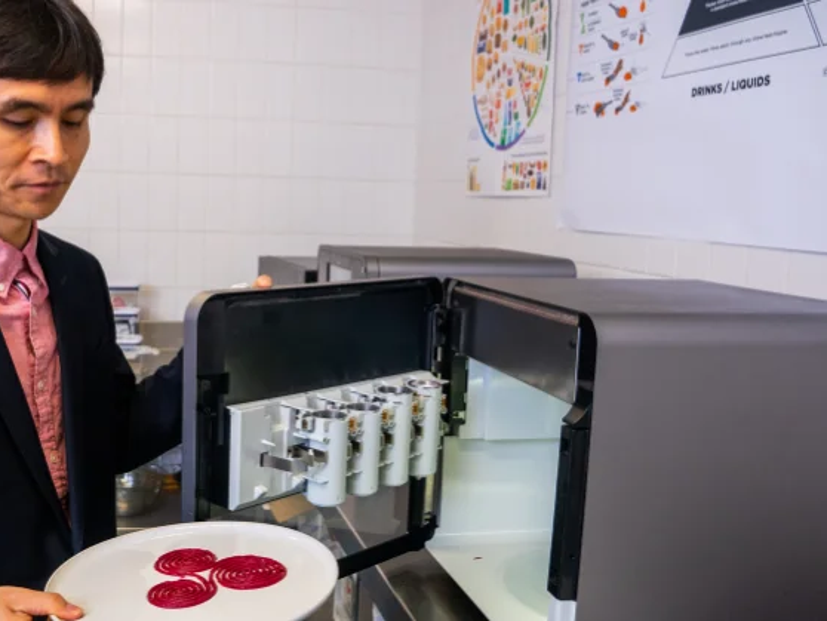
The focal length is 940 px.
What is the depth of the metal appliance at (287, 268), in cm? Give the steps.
Edge pixels: (257, 270), (318, 271)
Physical span ≈ 14.3 cm
Span in the image = √((318 − 257)² + (271 − 270)²) = 61 px
Depth = focal length × physical span / span in the image = 940 × 14.3 / 61 = 220.4 cm
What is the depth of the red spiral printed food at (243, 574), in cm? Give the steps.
Edge pixels: (209, 575), (287, 571)
Physical span ≈ 6.8 cm
Span in the image = √((287 − 209)² + (575 − 571)²) = 78 px
Depth = focal length × physical span / span in the image = 940 × 6.8 / 78 = 81.9 cm
